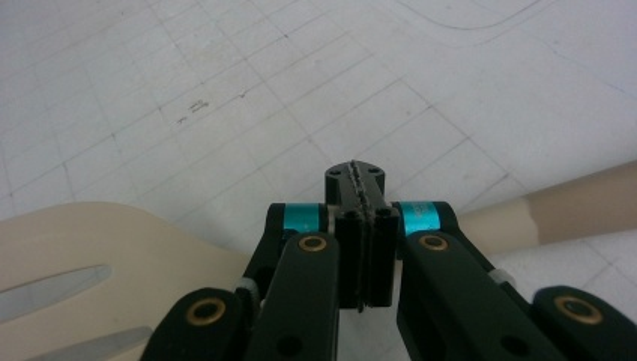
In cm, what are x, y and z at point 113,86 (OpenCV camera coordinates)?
(-10.3, -4.7, 16.3)

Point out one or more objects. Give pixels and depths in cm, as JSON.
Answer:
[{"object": "spatula", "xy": [113, 241], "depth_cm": 10.6}]

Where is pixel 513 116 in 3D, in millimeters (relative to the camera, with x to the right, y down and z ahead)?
(75, -25, 126)

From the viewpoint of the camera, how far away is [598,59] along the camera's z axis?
13.2 cm

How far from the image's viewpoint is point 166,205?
12.8cm

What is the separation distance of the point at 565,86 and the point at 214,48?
159 mm

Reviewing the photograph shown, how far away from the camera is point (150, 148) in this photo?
0.142 metres

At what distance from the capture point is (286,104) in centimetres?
14.3

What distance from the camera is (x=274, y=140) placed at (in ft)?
0.443

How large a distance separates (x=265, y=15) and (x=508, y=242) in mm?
156

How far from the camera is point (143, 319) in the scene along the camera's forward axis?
0.311 ft

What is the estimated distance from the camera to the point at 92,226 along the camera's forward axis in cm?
11.1

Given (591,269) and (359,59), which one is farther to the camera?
(359,59)

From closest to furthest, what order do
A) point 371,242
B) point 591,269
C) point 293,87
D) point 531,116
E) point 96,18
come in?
point 371,242
point 591,269
point 531,116
point 293,87
point 96,18

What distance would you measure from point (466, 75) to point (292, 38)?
0.274 ft

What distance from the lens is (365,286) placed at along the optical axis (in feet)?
0.267

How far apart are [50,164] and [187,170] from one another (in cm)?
6.7

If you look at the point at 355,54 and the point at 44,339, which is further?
the point at 355,54
